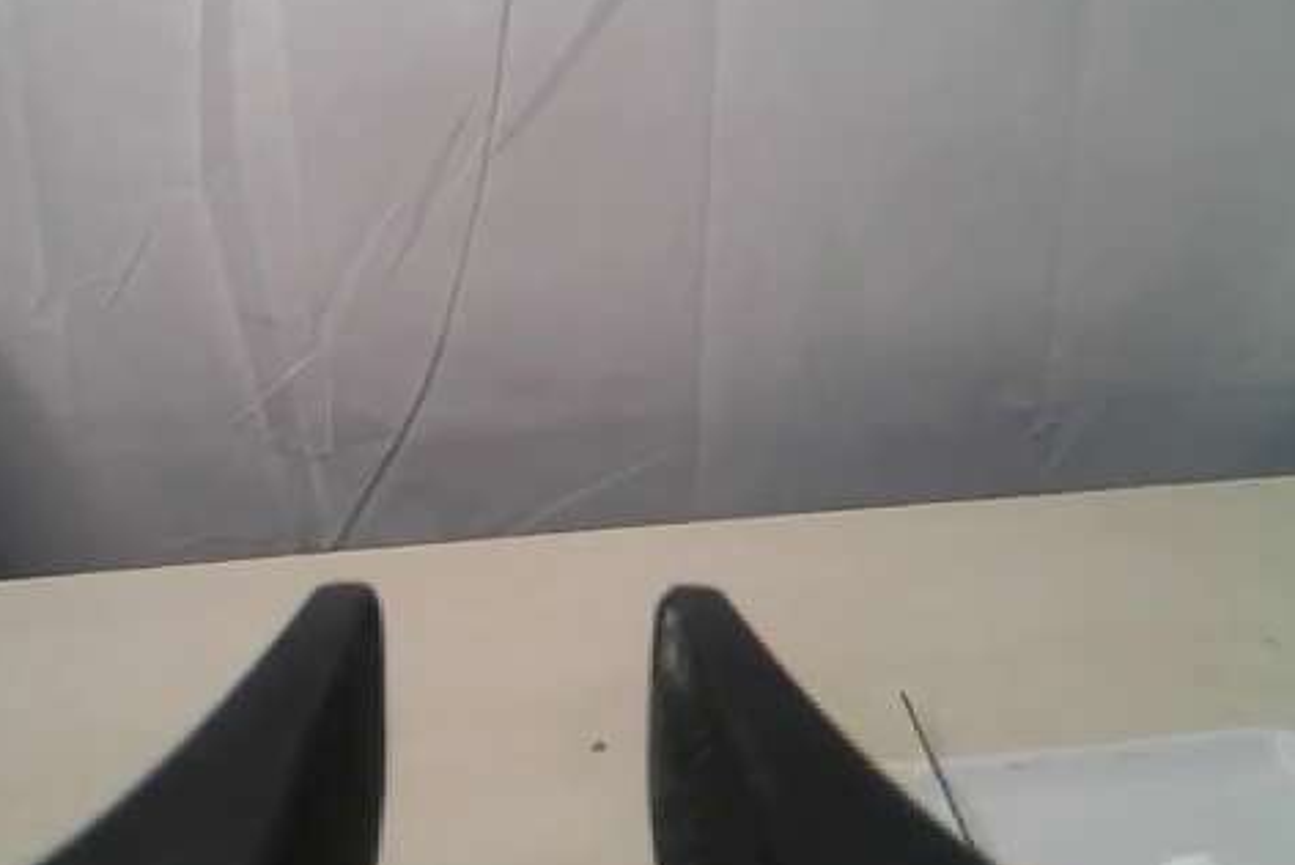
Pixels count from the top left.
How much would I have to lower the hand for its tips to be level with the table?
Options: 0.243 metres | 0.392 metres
0.243 metres
